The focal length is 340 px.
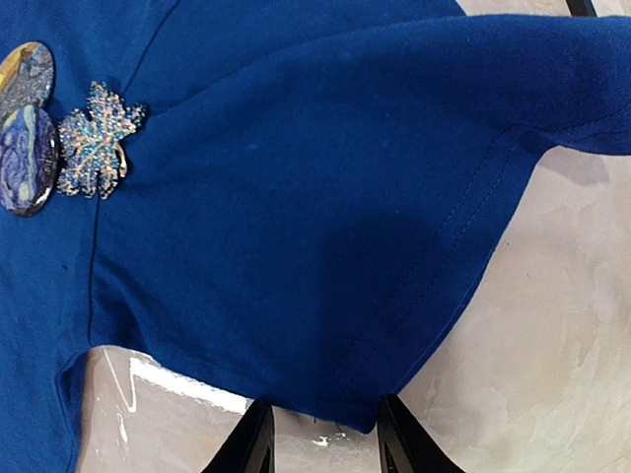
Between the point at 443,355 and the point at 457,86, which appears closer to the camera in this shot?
the point at 457,86

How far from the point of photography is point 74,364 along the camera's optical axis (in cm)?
9.3

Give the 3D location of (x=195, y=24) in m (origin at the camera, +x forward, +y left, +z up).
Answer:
(0.096, 0.042, 0.074)

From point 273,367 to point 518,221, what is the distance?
0.301 ft

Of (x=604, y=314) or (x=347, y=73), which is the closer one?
(x=347, y=73)

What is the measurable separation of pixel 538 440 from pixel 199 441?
0.440ft

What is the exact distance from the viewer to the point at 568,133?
0.256 feet

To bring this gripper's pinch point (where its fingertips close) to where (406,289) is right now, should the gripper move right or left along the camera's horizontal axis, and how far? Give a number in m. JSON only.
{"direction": "right", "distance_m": 0.025}

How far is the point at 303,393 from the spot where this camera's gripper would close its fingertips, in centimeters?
0.8

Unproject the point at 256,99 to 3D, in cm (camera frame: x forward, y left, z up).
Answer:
(8.6, 1.7, 3.8)

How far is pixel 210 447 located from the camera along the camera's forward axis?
4.00 inches

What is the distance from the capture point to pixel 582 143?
0.078m

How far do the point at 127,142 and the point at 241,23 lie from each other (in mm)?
55

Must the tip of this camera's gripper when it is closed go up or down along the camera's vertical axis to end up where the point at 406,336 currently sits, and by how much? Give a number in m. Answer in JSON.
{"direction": "up", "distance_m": 0.022}

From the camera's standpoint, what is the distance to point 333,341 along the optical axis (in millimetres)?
98

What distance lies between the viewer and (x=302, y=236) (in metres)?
0.097

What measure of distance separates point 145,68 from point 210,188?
5.2 cm

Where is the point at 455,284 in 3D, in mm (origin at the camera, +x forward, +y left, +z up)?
(96, -42, -15)

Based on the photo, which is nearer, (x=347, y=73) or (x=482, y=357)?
(x=347, y=73)

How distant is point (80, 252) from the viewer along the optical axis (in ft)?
0.318

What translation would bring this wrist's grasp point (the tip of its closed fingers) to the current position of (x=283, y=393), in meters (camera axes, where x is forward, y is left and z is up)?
(0.004, 0.012, 0.003)

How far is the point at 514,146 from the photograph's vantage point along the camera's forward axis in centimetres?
9.3

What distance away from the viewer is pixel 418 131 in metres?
0.094

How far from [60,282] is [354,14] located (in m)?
0.140

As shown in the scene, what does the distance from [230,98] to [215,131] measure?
0.011m
